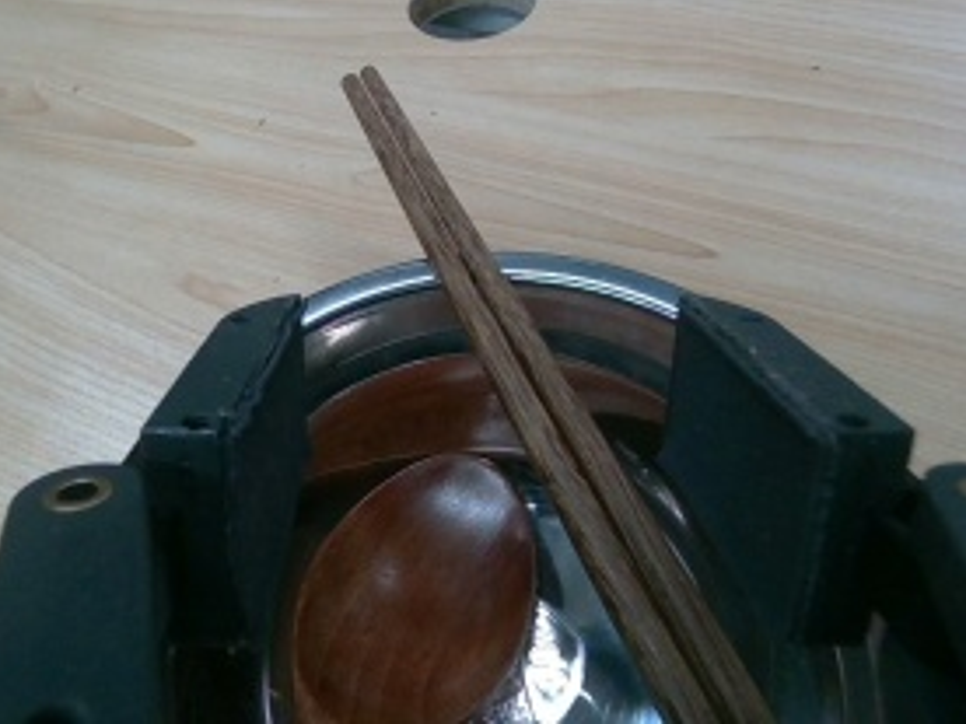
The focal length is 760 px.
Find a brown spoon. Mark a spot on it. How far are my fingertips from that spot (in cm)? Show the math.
Where the fingertips would meet: pixel (484, 348), depth ≈ 11.2 cm
Brown spoon: pixel (414, 610), depth ≈ 14.0 cm
Ahead = object depth - fingertip depth = 14.0 - 11.2 = 2.8 cm
Right of the fingertips ≈ -1.1 cm
Down from the fingertips ≈ 5.0 cm
Distance = sqrt(ahead^2 + right^2 + down^2) = sqrt(2.8^2 + (-1.1)^2 + 5.0^2) = 5.8 cm
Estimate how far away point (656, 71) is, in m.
0.26
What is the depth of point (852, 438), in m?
0.07
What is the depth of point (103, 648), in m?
0.05
